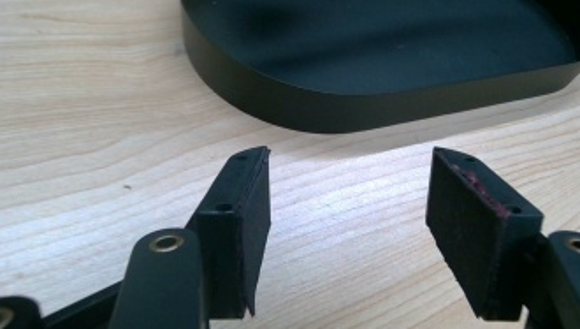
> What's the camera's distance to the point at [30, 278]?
0.139 metres.
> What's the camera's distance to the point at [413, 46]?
0.246 metres.
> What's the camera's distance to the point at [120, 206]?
0.158 metres.
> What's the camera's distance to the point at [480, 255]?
0.077 metres.
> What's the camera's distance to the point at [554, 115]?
0.233 metres.
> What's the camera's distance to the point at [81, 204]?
0.156 metres.
